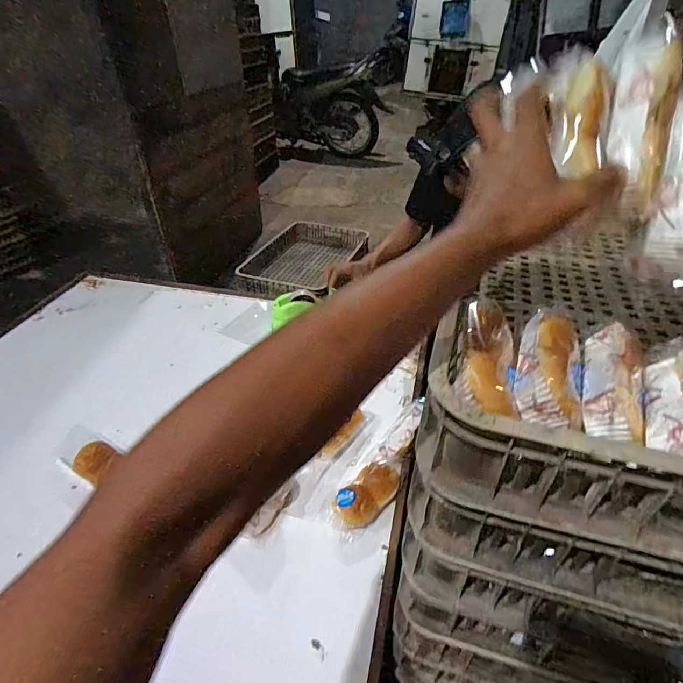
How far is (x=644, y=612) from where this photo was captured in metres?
0.341

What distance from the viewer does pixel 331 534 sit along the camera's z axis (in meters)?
0.729

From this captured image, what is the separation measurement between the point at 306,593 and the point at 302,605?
0.053 ft

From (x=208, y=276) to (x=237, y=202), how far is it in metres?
0.390

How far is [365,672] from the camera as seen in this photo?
0.583 m

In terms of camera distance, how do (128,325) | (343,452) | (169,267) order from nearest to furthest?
(343,452), (128,325), (169,267)

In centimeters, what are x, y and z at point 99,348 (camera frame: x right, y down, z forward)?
(-73.1, 2.2, 127.6)

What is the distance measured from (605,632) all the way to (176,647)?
0.537 m

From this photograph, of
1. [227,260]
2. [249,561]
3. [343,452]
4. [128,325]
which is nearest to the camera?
[249,561]

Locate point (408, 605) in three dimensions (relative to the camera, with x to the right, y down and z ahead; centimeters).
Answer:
(7.9, 30.8, 49.2)

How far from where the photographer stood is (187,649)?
1.950 ft

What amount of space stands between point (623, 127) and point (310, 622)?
28.27 inches

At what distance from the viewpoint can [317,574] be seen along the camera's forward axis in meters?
0.686

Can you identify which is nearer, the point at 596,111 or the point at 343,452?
the point at 596,111

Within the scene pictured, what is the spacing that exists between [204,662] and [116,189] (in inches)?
76.14

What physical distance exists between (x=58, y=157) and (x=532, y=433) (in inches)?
91.62

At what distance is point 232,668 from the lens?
591 millimetres

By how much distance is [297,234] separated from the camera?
197.9 cm

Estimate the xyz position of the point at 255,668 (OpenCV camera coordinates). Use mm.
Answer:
(-122, 461, 594)

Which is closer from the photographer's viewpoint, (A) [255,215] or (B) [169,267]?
(B) [169,267]

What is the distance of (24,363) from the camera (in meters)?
1.165

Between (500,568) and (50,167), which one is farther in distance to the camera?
(50,167)

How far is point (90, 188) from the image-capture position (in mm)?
1943
